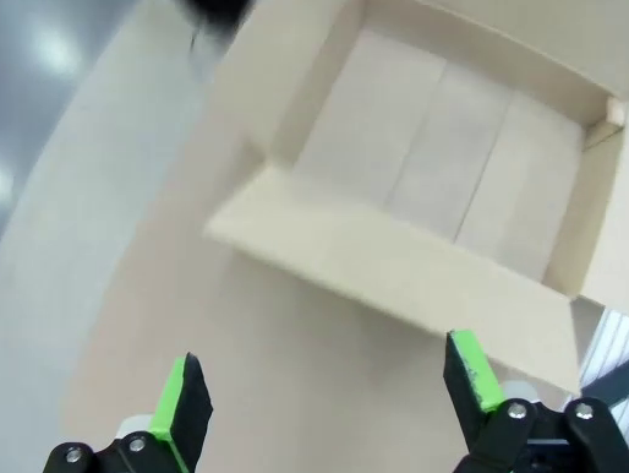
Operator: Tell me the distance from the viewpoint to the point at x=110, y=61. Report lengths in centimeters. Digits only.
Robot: 159
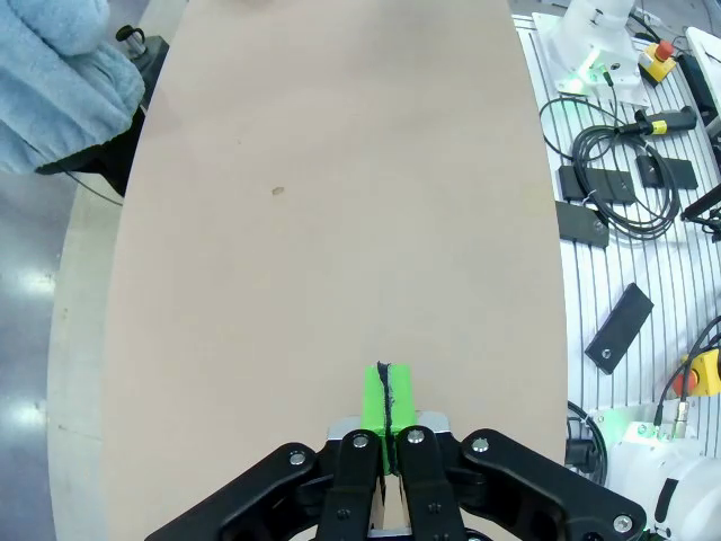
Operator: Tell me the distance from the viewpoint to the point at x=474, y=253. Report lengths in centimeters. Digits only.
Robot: 47
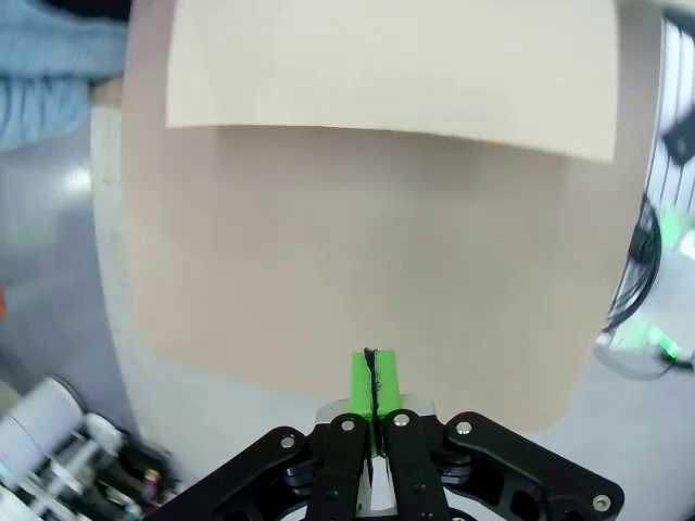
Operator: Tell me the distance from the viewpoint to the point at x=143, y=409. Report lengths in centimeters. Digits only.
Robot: 196
